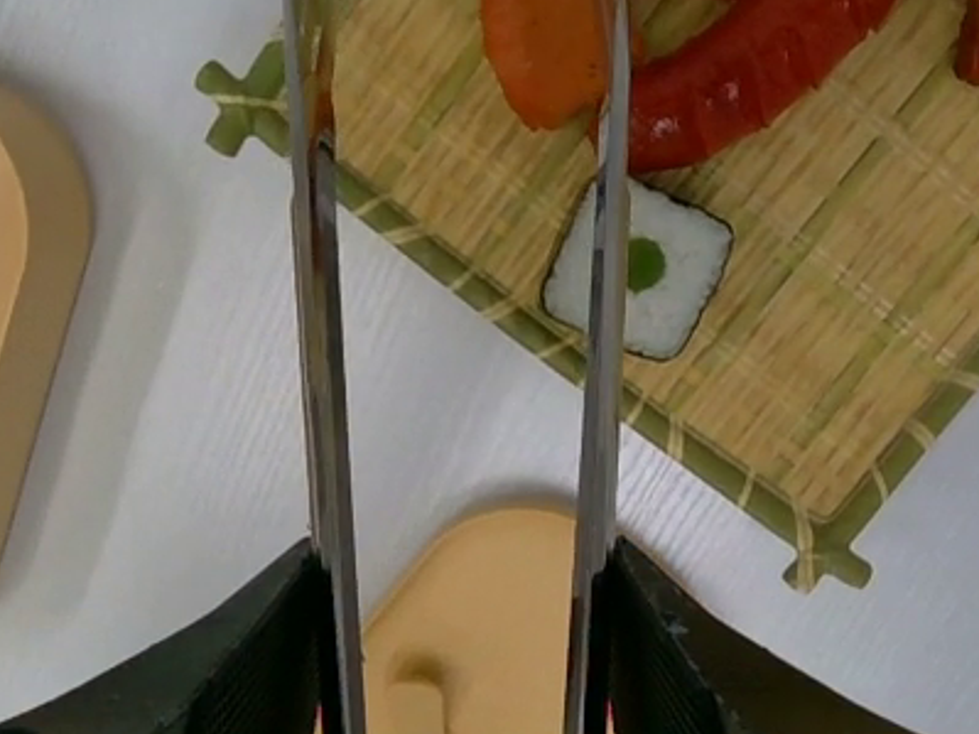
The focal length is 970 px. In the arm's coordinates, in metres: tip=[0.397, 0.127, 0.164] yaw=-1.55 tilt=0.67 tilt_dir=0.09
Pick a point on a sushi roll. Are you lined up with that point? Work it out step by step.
Sushi roll: pixel (678, 246)
Spot straight below the gripper: (493, 393)
Error right in the image ≈ 0.048 m
Error up in the image ≈ 0.044 m
Image right, in the arm's axes = (cos(yaw), sin(yaw)) = (cos(-1.55), sin(-1.55)) = (0.021, -1.000)
Image up, in the arm's axes = (-sin(yaw), cos(yaw)) = (1.000, 0.021)
Move = error right × image right + error up × image up = 0.048 × (0.021, -1.000) + 0.044 × (1.000, 0.021) = (0.045, -0.047) m
Goal = tip + move = (0.397, 0.127) + (0.045, -0.047) = (0.442, 0.080) m
Distance to move = √(0.045² + (-0.047)²) = 0.065 m
Lined up (within 0.02 m)? 0.065 ≥ 0.02, so no
